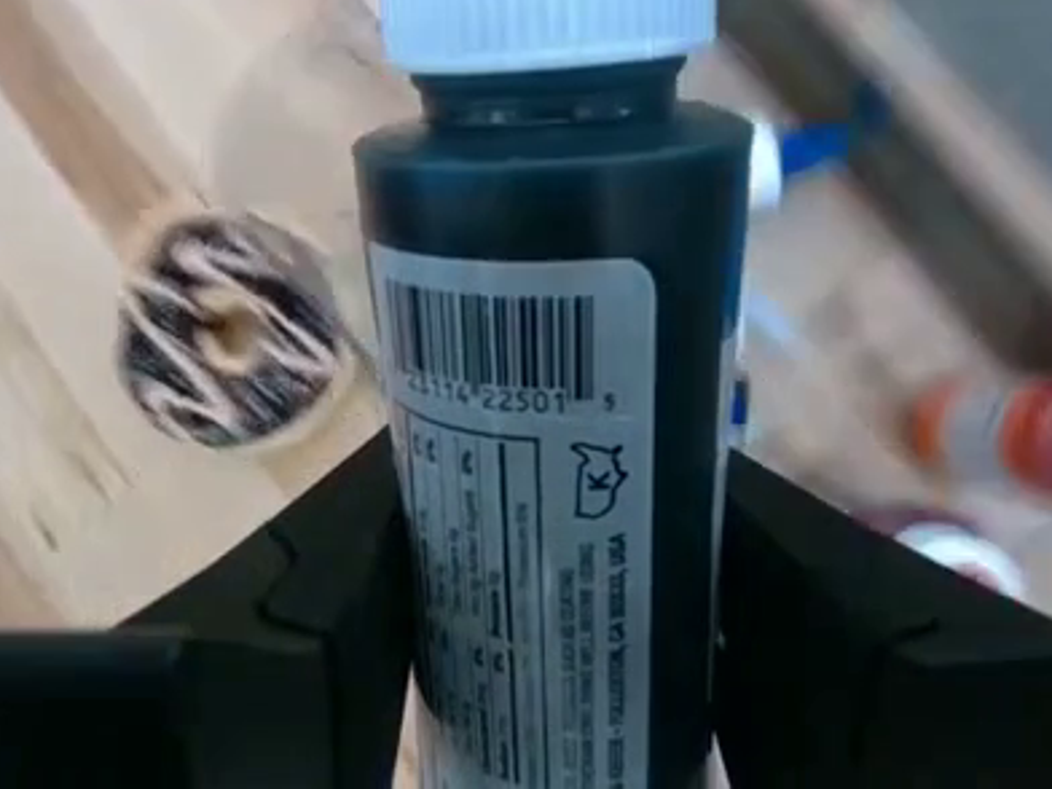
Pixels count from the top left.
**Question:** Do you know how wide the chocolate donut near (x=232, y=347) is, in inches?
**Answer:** About 2.9 in.

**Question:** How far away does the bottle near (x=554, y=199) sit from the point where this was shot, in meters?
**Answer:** About 0.062 m.

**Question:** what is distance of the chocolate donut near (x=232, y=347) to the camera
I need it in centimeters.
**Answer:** About 28.5 cm.

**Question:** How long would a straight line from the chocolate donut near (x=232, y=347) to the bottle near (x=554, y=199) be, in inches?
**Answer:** About 9.4 in.

